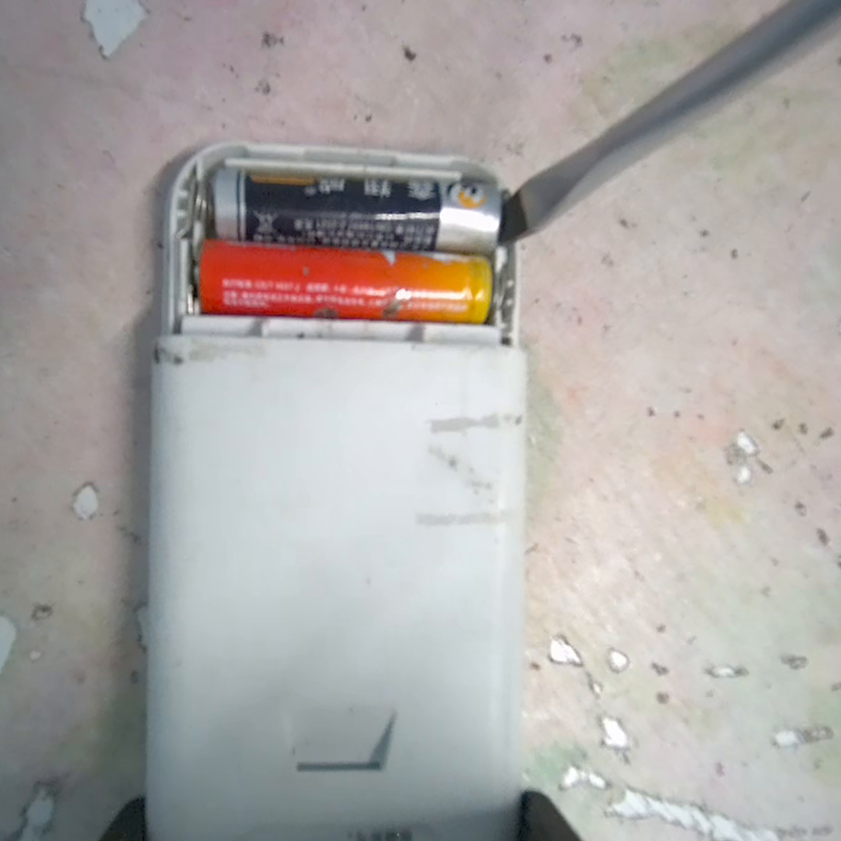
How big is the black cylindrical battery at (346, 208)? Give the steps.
Actual span: about 4.6 cm
Endpoints: (213, 201), (499, 218)
Apparent span = sqrt((499 - 213)^2 + (218 - 201)^2) = 287 px
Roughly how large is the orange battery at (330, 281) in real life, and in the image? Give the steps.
Actual span: about 4.4 cm
Endpoints: (199, 276), (491, 288)
Apparent span = sqrt((491 - 199)^2 + (288 - 276)^2) = 292 px
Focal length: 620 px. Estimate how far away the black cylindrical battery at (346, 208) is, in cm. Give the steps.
Distance from the camera = focal length * actual span / apparent span = 620 * 4.6 / 287 = 9.9 cm
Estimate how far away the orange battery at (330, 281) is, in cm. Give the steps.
Distance from the camera = focal length * actual span / apparent span = 620 * 4.4 / 292 = 9.3 cm
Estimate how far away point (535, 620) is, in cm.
10.5
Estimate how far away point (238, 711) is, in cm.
8.4
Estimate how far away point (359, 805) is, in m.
0.084
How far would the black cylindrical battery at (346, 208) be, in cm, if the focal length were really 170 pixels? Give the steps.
Distance from the camera = focal length * actual span / apparent span = 170 * 4.6 / 287 = 2.7 cm
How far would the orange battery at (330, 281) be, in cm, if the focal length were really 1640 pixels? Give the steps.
Distance from the camera = focal length * actual span / apparent span = 1640 * 4.4 / 292 = 24.7 cm
